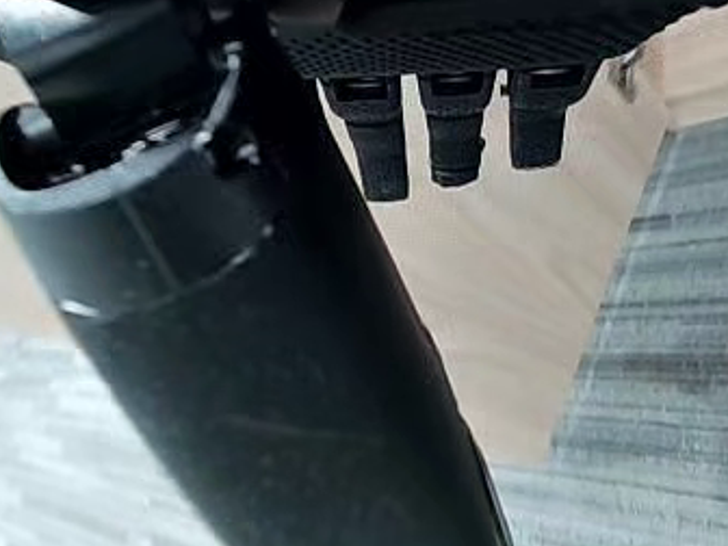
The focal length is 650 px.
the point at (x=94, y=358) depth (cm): 7
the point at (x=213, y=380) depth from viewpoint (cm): 6
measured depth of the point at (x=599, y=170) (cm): 65
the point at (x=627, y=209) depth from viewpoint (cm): 69
